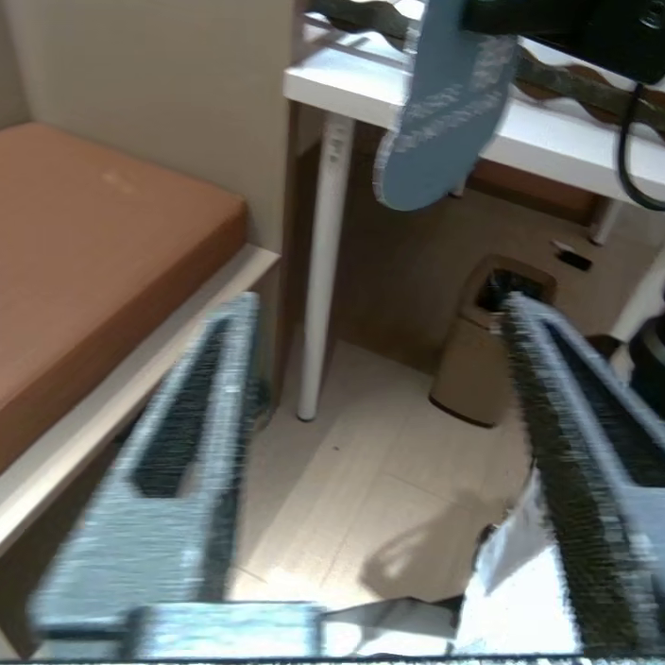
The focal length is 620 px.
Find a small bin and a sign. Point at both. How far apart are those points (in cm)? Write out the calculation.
Small bin: at (487, 353), depth ~ 122.0 cm
Sign: at (440, 107), depth ~ 22.4 cm
Difference across the image ~ 30.3 cm
Depth difference = 122.0 - 22.4 = 99.6 cm
Total distance = sqrt(difference across the image**2 + depth difference**2) = sqrt(30.3**2 + 99.6**2) = 104.1 cm
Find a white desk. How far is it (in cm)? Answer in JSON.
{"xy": [571, 127], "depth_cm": 74.8}
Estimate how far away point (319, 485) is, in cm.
118.7
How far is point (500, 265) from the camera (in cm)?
129.6
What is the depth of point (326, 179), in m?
0.902
